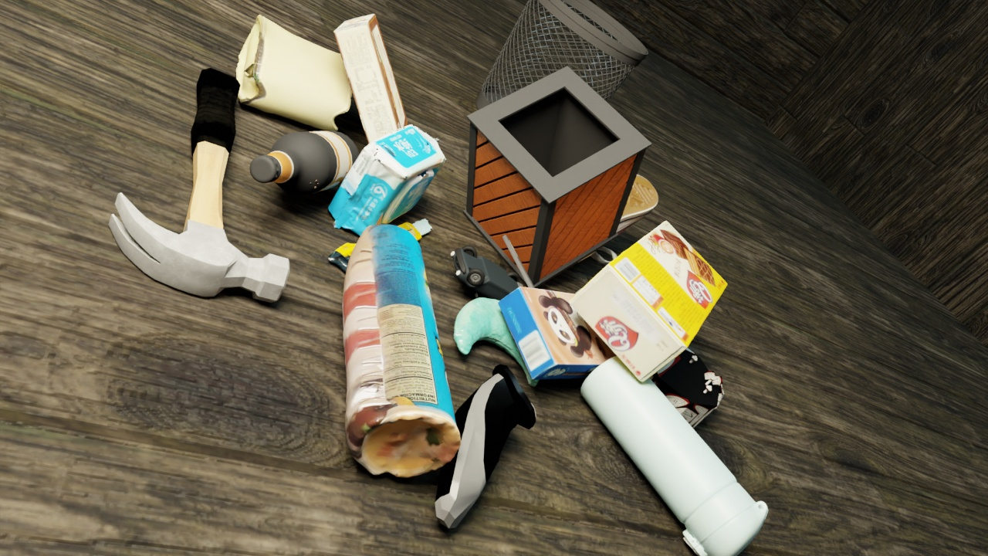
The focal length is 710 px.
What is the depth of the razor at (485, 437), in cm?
55.6
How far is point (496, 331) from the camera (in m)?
0.69
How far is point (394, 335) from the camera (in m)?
0.54
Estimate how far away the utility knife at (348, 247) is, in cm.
74.1
